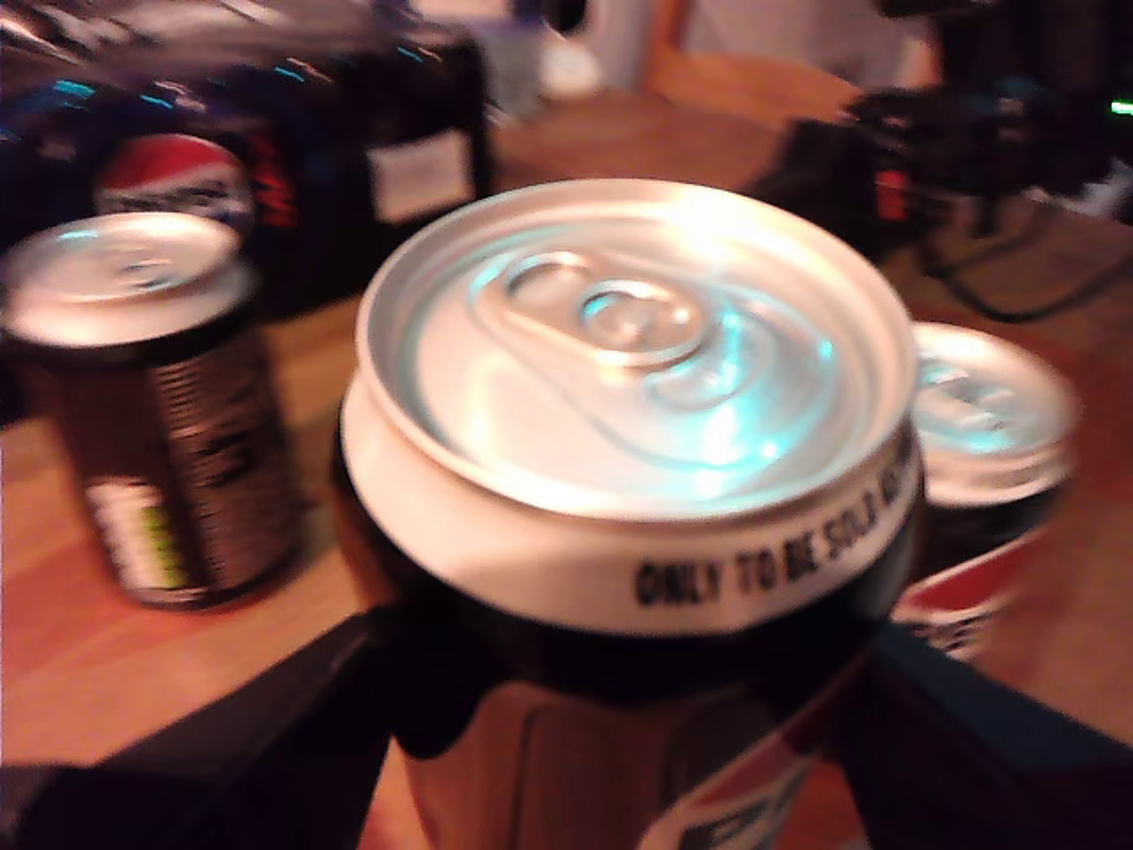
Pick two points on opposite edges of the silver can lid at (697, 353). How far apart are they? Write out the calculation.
Actual size: about 4.9 cm
Endpoints: (357, 339), (914, 362)
Apparent size = sqrt((914 - 357)^2 + (362 - 339)^2) = 557 px
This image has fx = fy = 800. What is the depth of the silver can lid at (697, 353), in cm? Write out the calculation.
Distance from the camera = focal length * actual size / apparent size = 800 * 4.9 / 557 = 7.0 cm
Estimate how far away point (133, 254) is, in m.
0.218
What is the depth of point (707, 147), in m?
0.684
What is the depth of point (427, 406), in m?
0.067
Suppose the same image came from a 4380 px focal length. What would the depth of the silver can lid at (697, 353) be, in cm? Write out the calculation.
Distance from the camera = focal length * actual size / apparent size = 4380 * 4.9 / 557 = 38.5 cm
